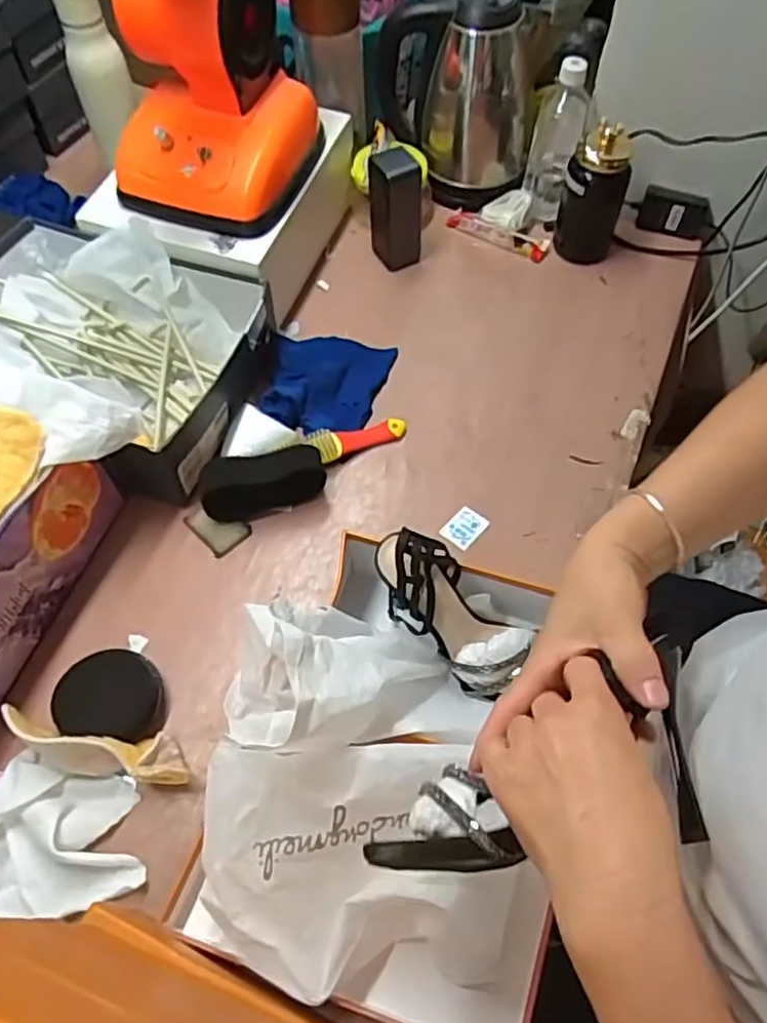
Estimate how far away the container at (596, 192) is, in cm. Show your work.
Opposite edges: (611, 123), (576, 265)
Actual span ≈ 18.6 cm
Span in pixels = √((611 - 576)² + (265 - 123)²) = 146 px
Focal length ≈ 670 px
Depth = focal length × actual span / span in pixels = 670 × 18.6 / 146 = 85.4 cm
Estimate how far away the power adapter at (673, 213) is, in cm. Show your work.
Opposite edges: (637, 206), (713, 224)
Actual span ≈ 10.7 cm
Span in pixels = √((713 - 637)² + (224 - 206)²) = 78 px
Depth = focal length × actual span / span in pixels = 670 × 10.7 / 78 = 91.9 cm
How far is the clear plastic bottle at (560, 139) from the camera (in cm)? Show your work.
Opposite edges: (578, 55), (535, 224)
Actual span ≈ 22.5 cm
Span in pixels = √((578 - 535)² + (224 - 55)²) = 174 px
Depth = focal length × actual span / span in pixels = 670 × 22.5 / 174 = 86.6 cm
